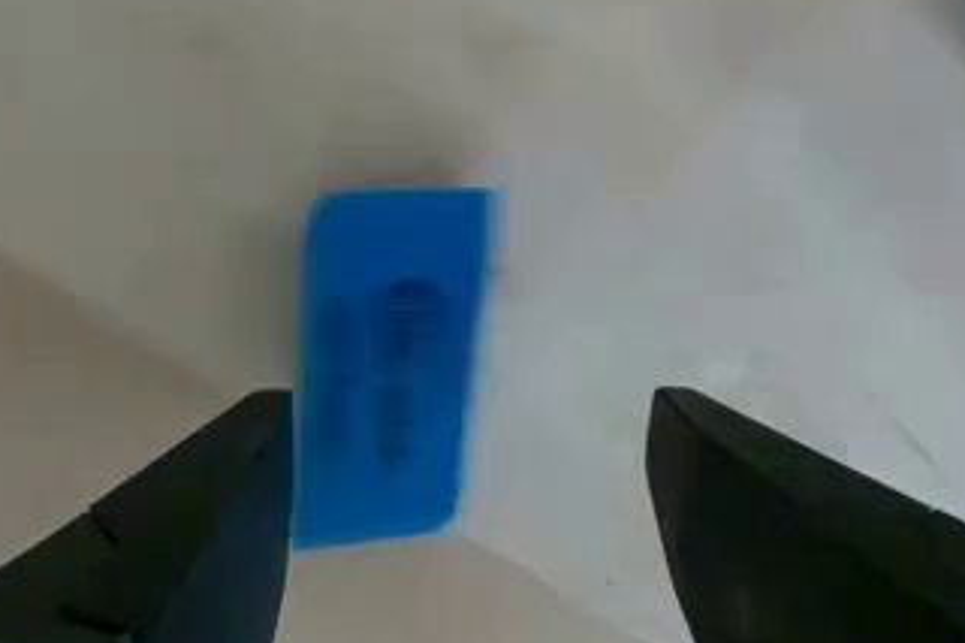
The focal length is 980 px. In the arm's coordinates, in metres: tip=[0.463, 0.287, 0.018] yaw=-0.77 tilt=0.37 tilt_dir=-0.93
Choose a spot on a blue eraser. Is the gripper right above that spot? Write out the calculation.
Blue eraser: pixel (396, 243)
Going straight down, the gripper lands at: (430, 398)
Error right in the picture ≈ -0.005 m
Error up in the picture ≈ 0.021 m
Picture right, in the arm's axes = (cos(yaw), sin(yaw)) = (cos(-0.77), sin(-0.77)) = (0.718, -0.696)
Picture up, in the arm's axes = (-sin(yaw), cos(yaw)) = (0.696, 0.718)
Move = error right · picture right + error up · picture up = -0.005 · (0.718, -0.696) + 0.021 · (0.696, 0.718) = (0.011, 0.019) m
New position = tip + move = (0.463, 0.287) + (0.011, 0.019) = (0.474, 0.306) m
Distance to move = √(0.011² + 0.019²) = 0.022 m
Lined up (within 0.02 m)? 0.022 ≥ 0.02, so no
